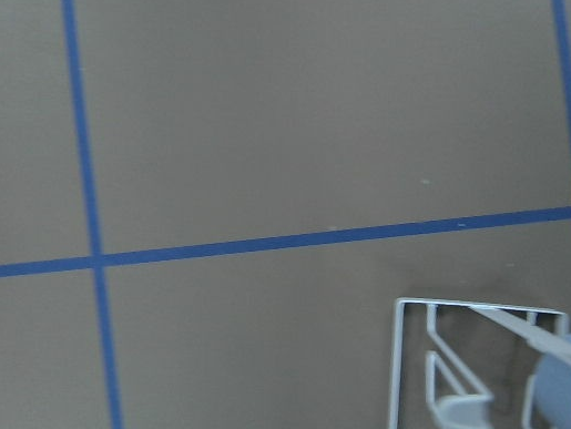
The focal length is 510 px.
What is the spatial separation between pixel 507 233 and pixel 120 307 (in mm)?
327

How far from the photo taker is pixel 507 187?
417 mm

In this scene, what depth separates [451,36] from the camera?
16.50 inches

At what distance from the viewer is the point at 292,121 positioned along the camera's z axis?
427mm

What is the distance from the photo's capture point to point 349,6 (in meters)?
0.424

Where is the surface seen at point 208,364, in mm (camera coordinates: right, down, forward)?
(-64, 125, 432)

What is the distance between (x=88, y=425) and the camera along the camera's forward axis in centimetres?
44.0

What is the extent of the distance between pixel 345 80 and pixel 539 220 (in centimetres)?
19.6

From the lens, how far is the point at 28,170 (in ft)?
1.446

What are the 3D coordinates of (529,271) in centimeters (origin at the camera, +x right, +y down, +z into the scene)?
(19.9, 4.6, 41.6)

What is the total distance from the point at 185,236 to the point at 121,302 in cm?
7.7

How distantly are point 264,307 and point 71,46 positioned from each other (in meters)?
0.274

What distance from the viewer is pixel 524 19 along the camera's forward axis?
1.363 feet

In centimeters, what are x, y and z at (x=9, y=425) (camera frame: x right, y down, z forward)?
(-23.5, 17.9, 44.4)

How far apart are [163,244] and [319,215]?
0.133 meters

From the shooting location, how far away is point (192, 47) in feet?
1.418

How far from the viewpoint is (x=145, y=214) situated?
0.435 m

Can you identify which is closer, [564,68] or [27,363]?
[564,68]

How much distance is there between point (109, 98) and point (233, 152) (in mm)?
115
